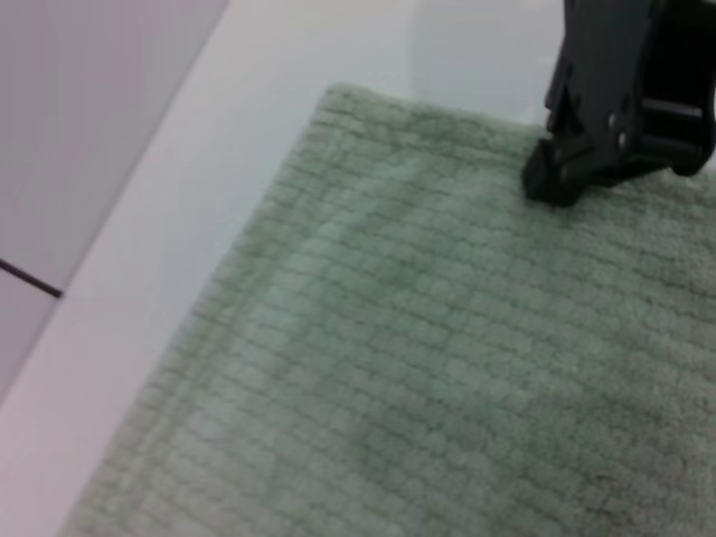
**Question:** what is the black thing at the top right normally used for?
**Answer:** it's a gripper, used for grabbing and holding things.

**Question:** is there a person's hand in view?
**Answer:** no, there isn't

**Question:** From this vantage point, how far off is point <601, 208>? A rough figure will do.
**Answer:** 26 centimeters

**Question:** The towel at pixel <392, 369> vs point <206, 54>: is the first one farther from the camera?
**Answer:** nope

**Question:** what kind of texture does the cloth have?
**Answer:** soft and fuzzy with a grid of ridges

